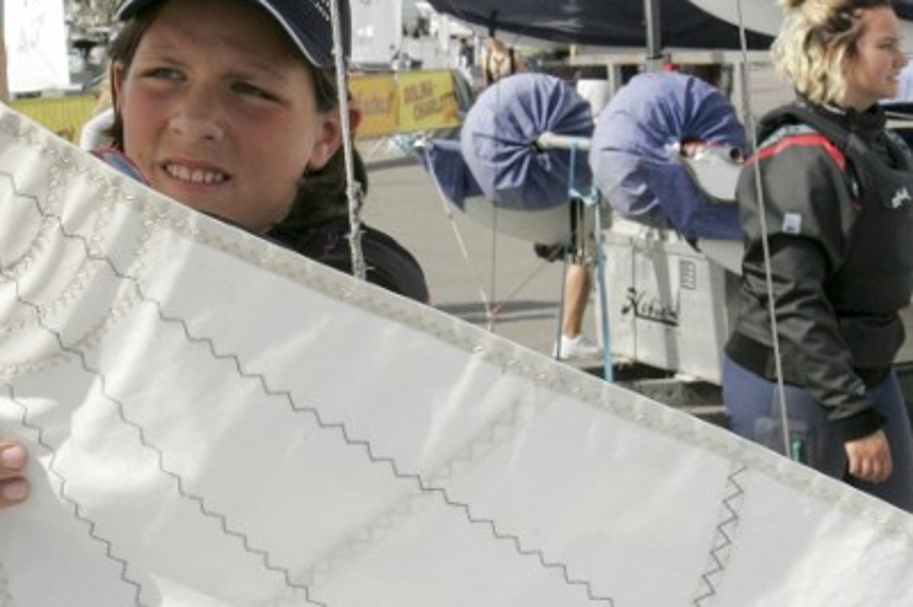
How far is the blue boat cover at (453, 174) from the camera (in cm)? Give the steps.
Opposite edges: (423, 141), (465, 210)
Physical size ≈ 38.8 cm
Size in pixels = sqrt((465 - 423)^2 + (210 - 141)^2) = 81 px
Focal length ≈ 1720 px
Depth = focal length * physical size / size in pixels = 1720 * 38.8 / 81 = 823.9 cm
